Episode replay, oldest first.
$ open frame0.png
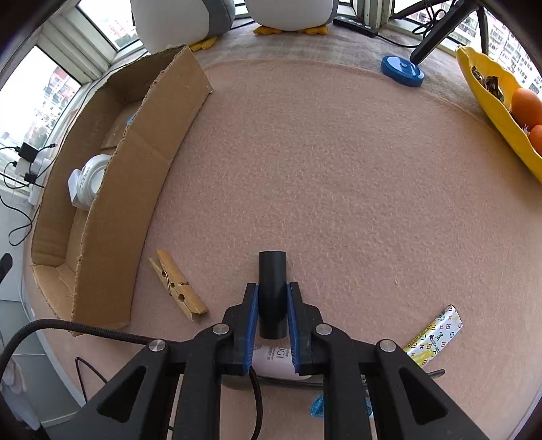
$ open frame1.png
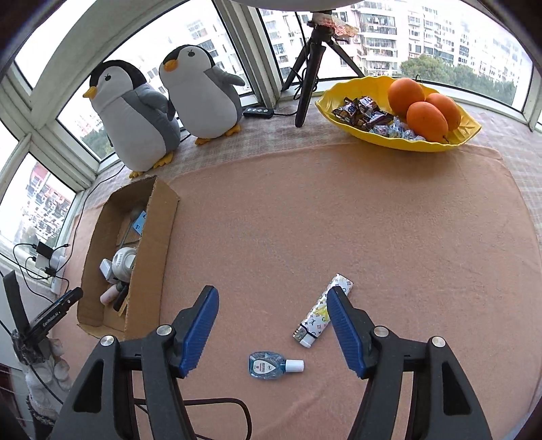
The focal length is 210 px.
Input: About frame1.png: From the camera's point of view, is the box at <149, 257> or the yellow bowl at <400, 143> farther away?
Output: The box, I'd say.
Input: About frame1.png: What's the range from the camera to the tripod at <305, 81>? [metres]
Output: Close to 0.271 meters.
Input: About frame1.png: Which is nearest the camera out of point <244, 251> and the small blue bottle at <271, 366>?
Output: That's the small blue bottle at <271, 366>.
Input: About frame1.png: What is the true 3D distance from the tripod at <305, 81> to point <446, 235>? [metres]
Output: About 0.308 meters, straight-line.
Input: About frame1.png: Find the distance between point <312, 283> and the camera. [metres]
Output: The depth is 0.219 meters.
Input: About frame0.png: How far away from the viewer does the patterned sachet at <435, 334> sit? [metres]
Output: Roughly 0.092 meters.
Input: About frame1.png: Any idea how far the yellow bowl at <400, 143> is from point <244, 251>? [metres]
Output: approx 0.245 meters
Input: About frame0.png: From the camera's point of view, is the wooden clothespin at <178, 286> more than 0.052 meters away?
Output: yes
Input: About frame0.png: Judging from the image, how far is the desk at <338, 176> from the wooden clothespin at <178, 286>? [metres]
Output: Roughly 0.132 meters in a straight line.
